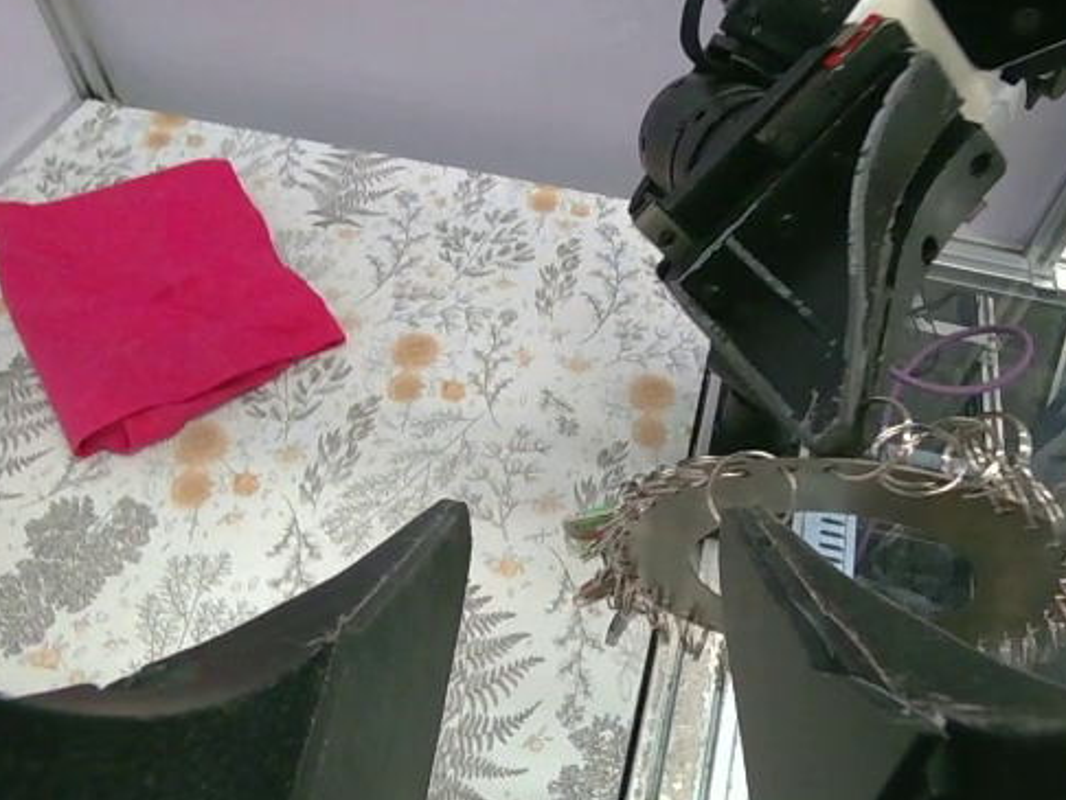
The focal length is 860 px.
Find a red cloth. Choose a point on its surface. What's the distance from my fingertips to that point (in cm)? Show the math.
Where the fingertips would meet: pixel (589, 522), depth ~ 14.9 cm
Red cloth: pixel (154, 303), depth ~ 70.8 cm
Ahead = object depth - fingertip depth = 70.8 - 14.9 = 55.9 cm
Right of the fingertips ~ -37.8 cm
Down from the fingertips ~ -11.2 cm
Total distance = sqrt(ahead**2 + right**2 + down**2) = sqrt(55.9**2 + (-37.8)**2 + (-11.2)**2) = 68.4 cm
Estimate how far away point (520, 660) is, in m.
0.567
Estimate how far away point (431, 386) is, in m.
0.700
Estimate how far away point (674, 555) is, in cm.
20.8
